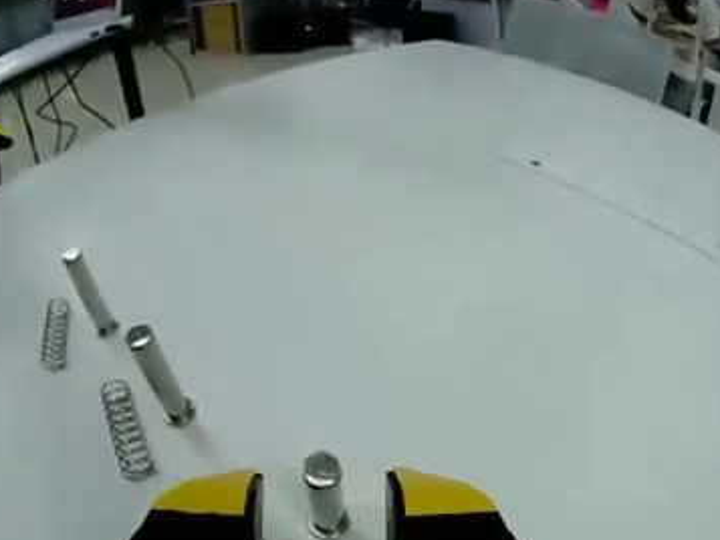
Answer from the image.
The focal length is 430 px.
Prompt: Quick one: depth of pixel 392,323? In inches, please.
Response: 9.3 inches

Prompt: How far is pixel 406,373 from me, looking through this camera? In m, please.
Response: 0.210 meters

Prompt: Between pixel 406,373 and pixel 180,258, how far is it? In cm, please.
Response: 17.7 centimeters

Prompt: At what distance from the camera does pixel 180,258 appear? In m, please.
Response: 0.283 meters

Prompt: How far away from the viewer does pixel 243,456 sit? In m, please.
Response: 0.171 meters

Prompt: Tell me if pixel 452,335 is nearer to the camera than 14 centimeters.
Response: no

